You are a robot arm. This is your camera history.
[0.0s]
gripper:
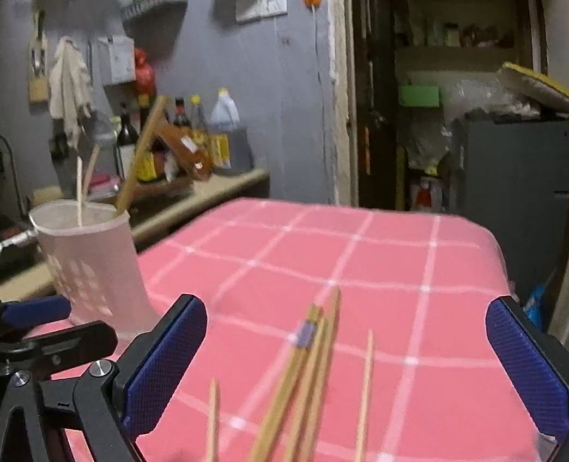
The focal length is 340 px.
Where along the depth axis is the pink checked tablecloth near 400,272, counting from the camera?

Somewhere near 0.374 m.

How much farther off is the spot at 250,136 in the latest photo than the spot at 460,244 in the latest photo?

It's 0.590 m deeper.

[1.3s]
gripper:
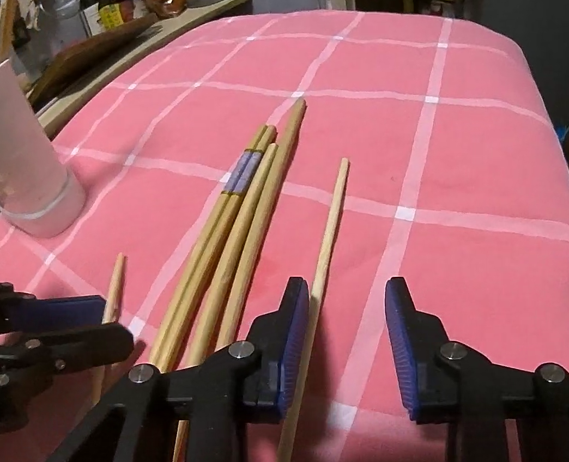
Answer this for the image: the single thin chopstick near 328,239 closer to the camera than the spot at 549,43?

Yep.

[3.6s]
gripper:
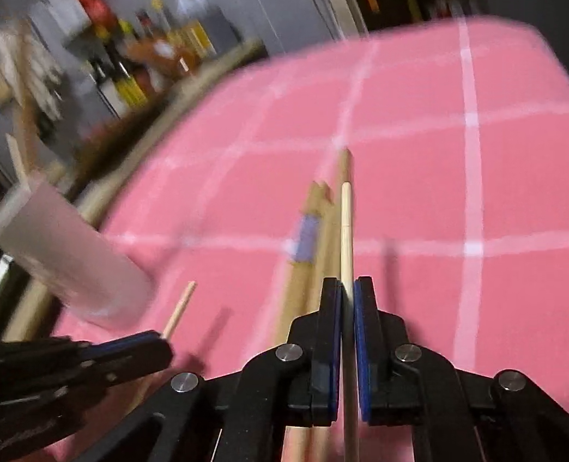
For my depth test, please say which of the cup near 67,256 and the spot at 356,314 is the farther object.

The cup near 67,256, it's more distant.

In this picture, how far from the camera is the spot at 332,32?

It's about 0.700 m away.

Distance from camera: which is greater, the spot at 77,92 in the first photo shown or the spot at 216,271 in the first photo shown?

Probably the spot at 77,92 in the first photo shown.

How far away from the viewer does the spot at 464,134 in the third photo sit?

It's 0.193 m away.

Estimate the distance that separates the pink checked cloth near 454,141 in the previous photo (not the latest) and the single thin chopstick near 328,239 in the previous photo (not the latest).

Close to 0.102 m.

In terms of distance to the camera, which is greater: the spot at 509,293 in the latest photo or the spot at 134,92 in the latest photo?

Looks like the spot at 134,92 in the latest photo.

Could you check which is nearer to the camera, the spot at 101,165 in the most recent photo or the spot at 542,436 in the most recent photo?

Pretty sure it's the spot at 542,436 in the most recent photo.

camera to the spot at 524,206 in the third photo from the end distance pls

It's about 1.006 m away.

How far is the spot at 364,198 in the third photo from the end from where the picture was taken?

That's 1.049 m.

